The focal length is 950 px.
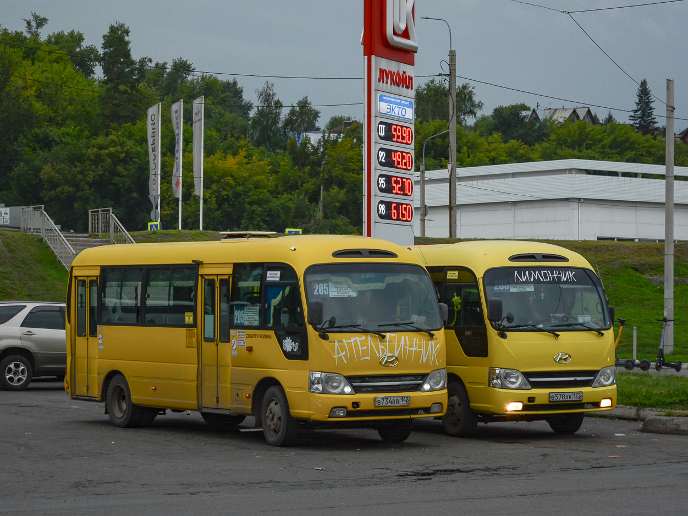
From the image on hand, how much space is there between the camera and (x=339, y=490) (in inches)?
335

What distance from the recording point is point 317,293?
37.4 ft

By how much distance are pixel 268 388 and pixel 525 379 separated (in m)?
3.26

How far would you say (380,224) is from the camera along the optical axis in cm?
2174

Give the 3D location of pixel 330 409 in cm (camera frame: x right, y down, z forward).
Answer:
(-16, 173, 1089)

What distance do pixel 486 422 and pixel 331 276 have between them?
10.6ft

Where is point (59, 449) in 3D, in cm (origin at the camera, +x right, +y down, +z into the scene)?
(-341, 229, 1140)

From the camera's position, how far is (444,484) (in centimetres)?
881

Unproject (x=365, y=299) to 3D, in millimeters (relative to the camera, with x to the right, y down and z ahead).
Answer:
(267, 504, 11530)

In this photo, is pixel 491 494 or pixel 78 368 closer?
pixel 491 494

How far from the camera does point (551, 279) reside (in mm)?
12747

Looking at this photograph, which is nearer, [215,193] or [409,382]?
[409,382]

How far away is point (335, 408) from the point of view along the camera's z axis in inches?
430

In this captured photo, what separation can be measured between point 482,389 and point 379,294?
1988 mm

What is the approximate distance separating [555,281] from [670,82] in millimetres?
16128

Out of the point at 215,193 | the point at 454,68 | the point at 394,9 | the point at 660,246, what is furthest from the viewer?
the point at 215,193

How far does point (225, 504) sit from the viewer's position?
7858mm

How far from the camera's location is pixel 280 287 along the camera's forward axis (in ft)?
38.5

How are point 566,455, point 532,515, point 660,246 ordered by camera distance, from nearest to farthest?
point 532,515 < point 566,455 < point 660,246

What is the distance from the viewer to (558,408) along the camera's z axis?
12177 millimetres

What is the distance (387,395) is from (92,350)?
574 cm

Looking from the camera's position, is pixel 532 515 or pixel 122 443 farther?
pixel 122 443

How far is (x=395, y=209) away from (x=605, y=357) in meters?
10.1
